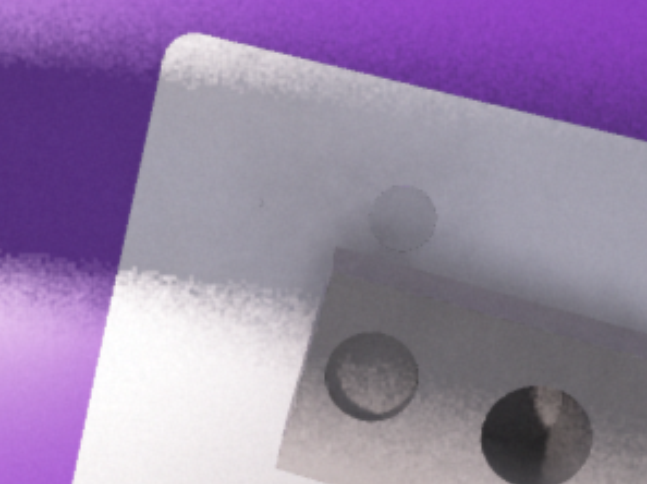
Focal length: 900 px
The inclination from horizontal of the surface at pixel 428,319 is 0°.
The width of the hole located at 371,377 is 3 centimetres.
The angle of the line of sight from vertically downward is 8°.
